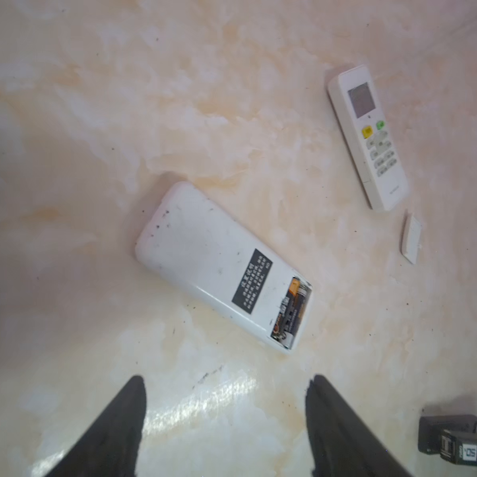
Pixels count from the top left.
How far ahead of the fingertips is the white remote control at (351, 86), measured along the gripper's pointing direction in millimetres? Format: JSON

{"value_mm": 220}

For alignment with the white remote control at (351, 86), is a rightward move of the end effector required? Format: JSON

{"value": true}

